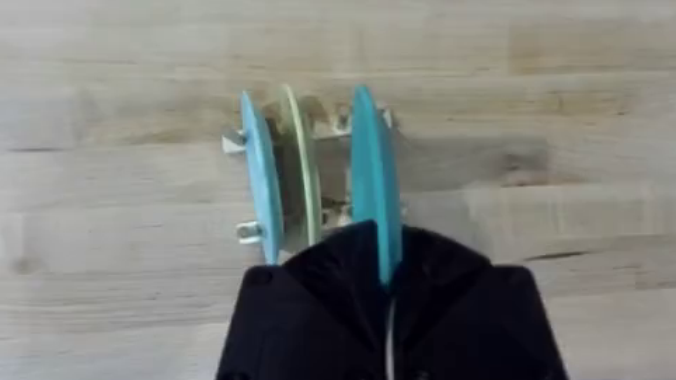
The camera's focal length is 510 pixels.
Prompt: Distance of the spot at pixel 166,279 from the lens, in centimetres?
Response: I'd estimate 39.3 cm.

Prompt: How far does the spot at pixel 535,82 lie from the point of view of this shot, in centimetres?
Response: The camera is 40.7 cm from the spot at pixel 535,82.

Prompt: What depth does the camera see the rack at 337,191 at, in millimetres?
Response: It's 398 mm away.

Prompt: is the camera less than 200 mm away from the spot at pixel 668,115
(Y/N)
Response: N.

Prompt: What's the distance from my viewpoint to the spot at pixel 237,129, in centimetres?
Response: About 39.8 cm.

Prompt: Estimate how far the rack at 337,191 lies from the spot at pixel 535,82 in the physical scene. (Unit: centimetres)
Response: ~18.4 cm

